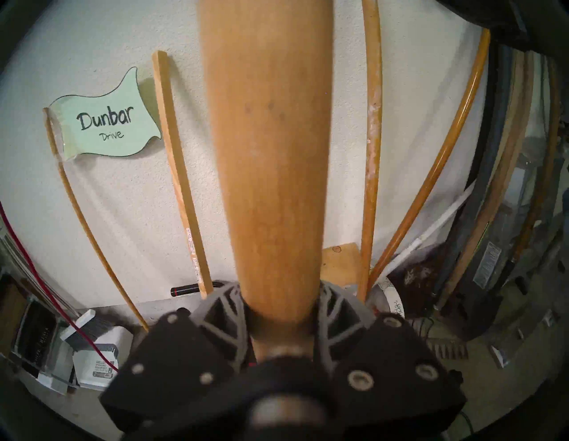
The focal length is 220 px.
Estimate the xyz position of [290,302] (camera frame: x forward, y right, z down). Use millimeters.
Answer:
(92, 3, 35)

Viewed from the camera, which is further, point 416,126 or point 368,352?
point 416,126

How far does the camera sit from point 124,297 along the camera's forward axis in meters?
0.50

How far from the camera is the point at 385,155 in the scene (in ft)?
1.73

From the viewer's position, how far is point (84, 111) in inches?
13.27

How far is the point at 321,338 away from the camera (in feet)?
0.25

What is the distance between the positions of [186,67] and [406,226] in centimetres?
55.8

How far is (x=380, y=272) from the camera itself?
53.9 cm

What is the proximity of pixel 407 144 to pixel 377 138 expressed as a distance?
0.23 m

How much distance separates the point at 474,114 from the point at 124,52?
82.2 cm

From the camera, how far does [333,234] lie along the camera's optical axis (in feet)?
2.24

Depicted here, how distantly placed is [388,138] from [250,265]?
539mm

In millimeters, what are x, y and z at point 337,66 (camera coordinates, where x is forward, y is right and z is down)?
(384, 105, -302)

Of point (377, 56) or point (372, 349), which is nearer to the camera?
point (372, 349)

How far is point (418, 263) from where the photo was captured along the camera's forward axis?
760 millimetres

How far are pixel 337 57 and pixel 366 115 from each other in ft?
0.45

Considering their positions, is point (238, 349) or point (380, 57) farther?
point (380, 57)

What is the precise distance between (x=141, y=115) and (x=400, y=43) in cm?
52.7

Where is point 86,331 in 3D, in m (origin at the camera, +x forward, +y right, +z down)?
(0.703, -0.807, 0.449)

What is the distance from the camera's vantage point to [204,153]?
0.45 metres

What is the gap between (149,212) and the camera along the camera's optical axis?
0.51m

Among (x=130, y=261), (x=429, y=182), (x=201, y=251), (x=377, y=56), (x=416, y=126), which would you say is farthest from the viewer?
(x=130, y=261)

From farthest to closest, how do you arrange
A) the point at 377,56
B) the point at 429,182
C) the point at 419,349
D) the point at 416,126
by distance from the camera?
the point at 416,126 → the point at 429,182 → the point at 377,56 → the point at 419,349
